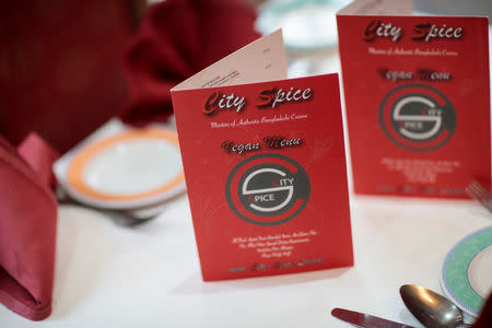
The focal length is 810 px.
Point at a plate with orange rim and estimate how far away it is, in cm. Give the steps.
Position in the image: (124, 167)
Endpoints: (57, 175), (180, 161)
Span in pixels = √((180 - 57)² + (175 - 161)²) = 124 px
Real span ≈ 15.8 cm
Depth = focal length · real span / span in pixels = 810 · 15.8 / 124 = 103.2 cm
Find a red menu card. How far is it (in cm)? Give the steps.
Position in the image: (264, 166)
Endpoints: (244, 48), (283, 271)
Span in pixels = √((283 - 244)² + (271 - 48)²) = 226 px
Real span ≈ 21.1 cm
Depth = focal length · real span / span in pixels = 810 · 21.1 / 226 = 75.6 cm
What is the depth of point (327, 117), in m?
0.732
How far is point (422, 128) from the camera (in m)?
0.834
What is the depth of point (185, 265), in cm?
82.4
